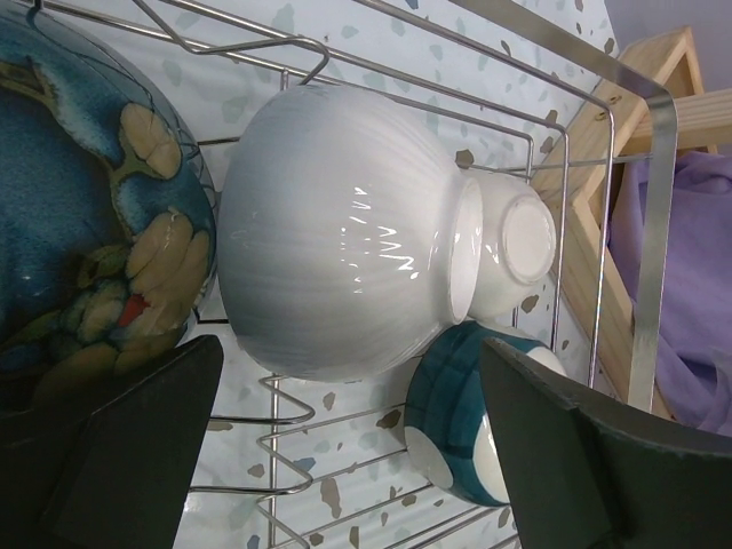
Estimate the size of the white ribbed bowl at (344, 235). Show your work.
Real size ≈ 9.8 cm
Edge pixels: (336, 379), (362, 90)
Size in pixels = √((362 - 336)² + (379 - 90)²) = 290 px
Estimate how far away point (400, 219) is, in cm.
13.7
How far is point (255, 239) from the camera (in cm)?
13.0
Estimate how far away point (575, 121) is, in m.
0.388
